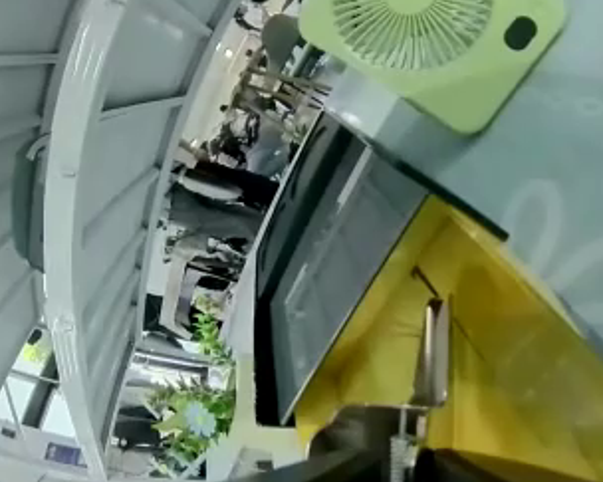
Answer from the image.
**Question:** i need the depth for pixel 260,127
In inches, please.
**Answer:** 111.7 inches or so.

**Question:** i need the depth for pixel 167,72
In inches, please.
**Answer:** 28.7 inches or so.

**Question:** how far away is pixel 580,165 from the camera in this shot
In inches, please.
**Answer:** I'd estimate 4.4 inches.

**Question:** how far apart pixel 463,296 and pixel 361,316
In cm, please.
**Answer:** About 8.8 centimeters apart.

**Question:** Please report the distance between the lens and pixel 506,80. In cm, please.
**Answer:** Close to 17.3 centimeters.

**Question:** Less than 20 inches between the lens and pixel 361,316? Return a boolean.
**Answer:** true

